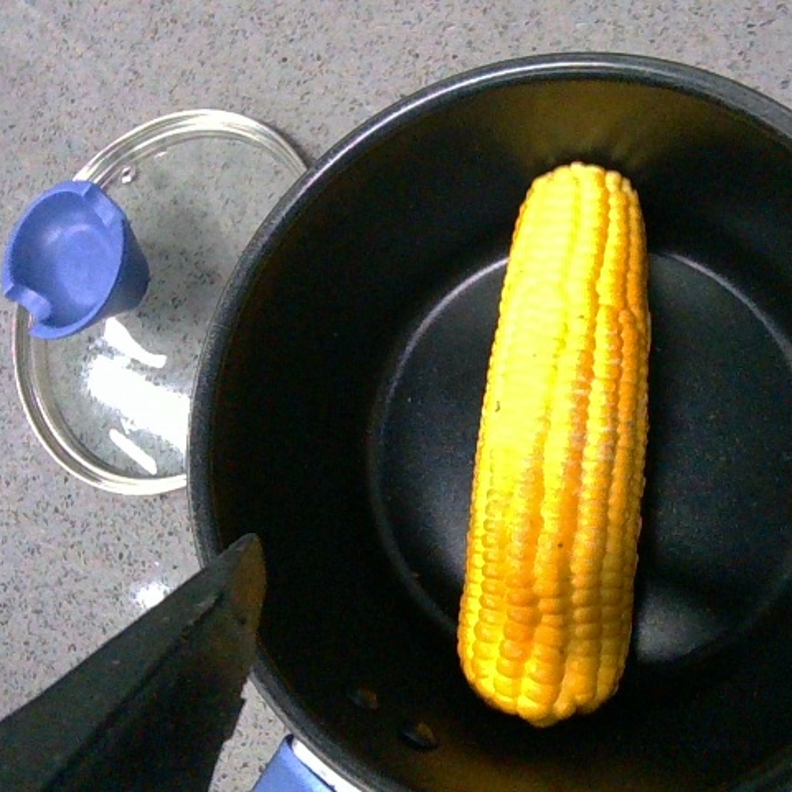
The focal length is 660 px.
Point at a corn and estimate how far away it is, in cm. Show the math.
Location: (558, 479)
Endpoints: (534, 725), (592, 165)
Span in the image = √((592 - 534)² + (725 - 165)²) = 563 px
Physical span ≈ 15.5 cm
Depth = focal length × physical span / span in the image = 660 × 15.5 / 563 = 18.2 cm
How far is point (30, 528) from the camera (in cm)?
30.2
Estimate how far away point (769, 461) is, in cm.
19.9
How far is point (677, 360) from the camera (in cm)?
21.1
